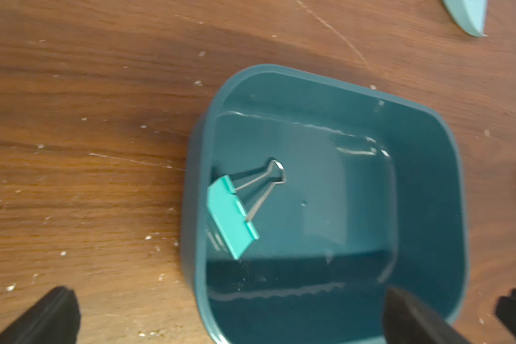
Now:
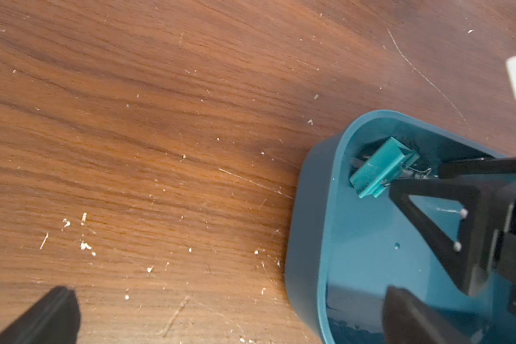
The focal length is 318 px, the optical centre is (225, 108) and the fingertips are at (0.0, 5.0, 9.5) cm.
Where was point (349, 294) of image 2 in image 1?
[247, 265]
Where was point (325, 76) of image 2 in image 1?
[211, 30]
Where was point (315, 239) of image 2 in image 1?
[193, 218]
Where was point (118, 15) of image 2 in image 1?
out of view
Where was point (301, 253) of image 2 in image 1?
[188, 233]
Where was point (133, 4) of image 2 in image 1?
out of view
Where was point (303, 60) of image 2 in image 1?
[182, 13]
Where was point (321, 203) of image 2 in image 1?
[196, 178]
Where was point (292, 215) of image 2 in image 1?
[182, 189]
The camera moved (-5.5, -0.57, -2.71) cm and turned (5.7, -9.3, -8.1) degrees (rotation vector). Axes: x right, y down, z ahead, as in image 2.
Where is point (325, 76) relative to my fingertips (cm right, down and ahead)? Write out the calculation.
Same point in image 1: (211, 30)
Lens distortion: small
Corrected for the turn = (211, 30) rotated by (-5.7, 9.3, 8.1) degrees = (271, 65)
Shift in x = 271 - 325 = -54 px
Pixels from centre = 271 - 225 = 46 px
Depth = (focal length * move right - pixels from centre * move ahead) / shift = (318 * (-5.5) - 46 * (-2.71)) / (-54) = (-1749 - (-124.66)) / (-54) = -1624.34 / (-54) = 30.1 cm
Right of the camera ~ 9.5 cm
Down from the camera ~ -2.8 cm
Offset = (right, down, depth) - fingertips = (9.5, -2.8, 30.1) - (0.0, 5.0, 9.5) = (9.5, -7.8, 20.6) cm
Would closing now pinch that exact spot? no
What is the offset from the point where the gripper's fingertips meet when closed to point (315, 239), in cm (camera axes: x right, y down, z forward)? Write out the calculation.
Same point in image 1: (193, 218)
Lens distortion: small
Corrected for the turn = (193, 218) rotated by (-5.7, 9.3, 8.1) degrees = (226, 252)
Shift in x = 226 - 315 = -89 px
Pixels from centre = 226 - 225 = 1 px
Depth = (focal length * move right - pixels from centre * move ahead) / shift = (318 * (-5.5) - 1 * (-2.71)) / (-89) = (-1749 - (-2.71)) / (-89) = -1746.29 / (-89) = 19.6 cm
Right of the camera ~ 5.5 cm
Down from the camera ~ 7.5 cm
Offset = (right, down, depth) - fingertips = (5.5, 7.5, 19.6) - (0.0, 5.0, 9.5) = (5.5, 2.5, 10.1) cm
Would closing now pinch that exact spot? no
